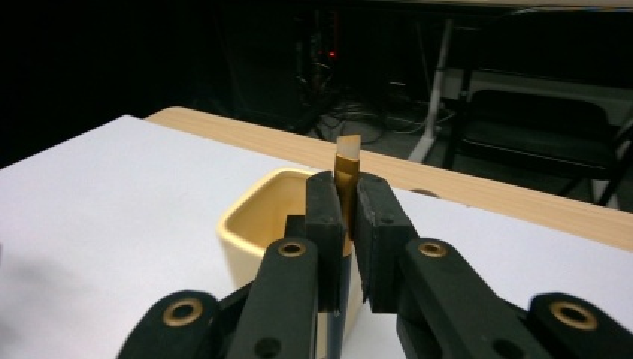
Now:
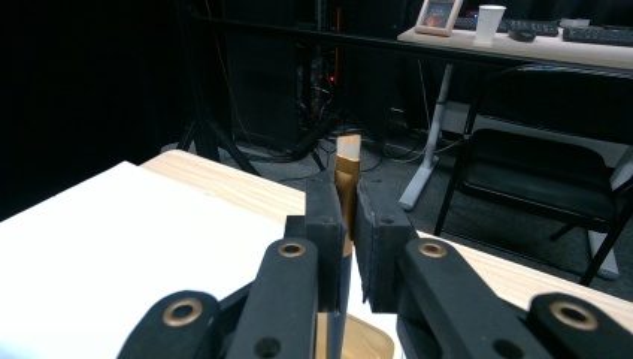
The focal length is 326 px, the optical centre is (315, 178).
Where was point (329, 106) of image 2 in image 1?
[330, 83]
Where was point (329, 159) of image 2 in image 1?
[331, 133]
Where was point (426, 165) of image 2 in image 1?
[428, 134]
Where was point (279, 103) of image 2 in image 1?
[280, 79]
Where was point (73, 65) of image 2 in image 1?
[75, 44]
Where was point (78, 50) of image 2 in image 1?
[79, 29]
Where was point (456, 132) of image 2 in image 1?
[457, 99]
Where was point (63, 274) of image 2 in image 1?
[74, 202]
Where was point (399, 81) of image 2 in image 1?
[399, 52]
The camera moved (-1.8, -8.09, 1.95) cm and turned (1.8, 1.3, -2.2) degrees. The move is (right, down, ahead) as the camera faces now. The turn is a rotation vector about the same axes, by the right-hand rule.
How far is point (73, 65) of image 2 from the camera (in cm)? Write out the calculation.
Same point in image 1: (75, 44)
Lens distortion: small
Corrected for the turn = (75, 44) rotated by (-1.8, -1.3, 2.2) degrees = (72, 44)
Parallax in y = 44 − 65 = -21 px
Pixels from centre = 44 − 178 = -134 px
Depth = (focal length × move down − pixels from centre × move ahead) / parallax = (326 × (-8.09) − (-134) × 1.95) / (-21) = (-2637.34 − (-261.3)) / (-21) = -2376.04 / (-21) = 113.1 cm
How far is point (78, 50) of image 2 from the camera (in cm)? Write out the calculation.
Same point in image 1: (79, 29)
Lens distortion: small
Corrected for the turn = (79, 29) rotated by (-1.8, -1.3, 2.2) degrees = (77, 30)
Parallax in y = 30 − 50 = -20 px
Pixels from centre = 30 − 178 = -148 px
Depth = (focal length × move down − pixels from centre × move ahead) / parallax = (326 × (-8.09) − (-148) × 1.95) / (-20) = (-2637.34 − (-288.6)) / (-20) = -2348.74 / (-20) = 117.4 cm
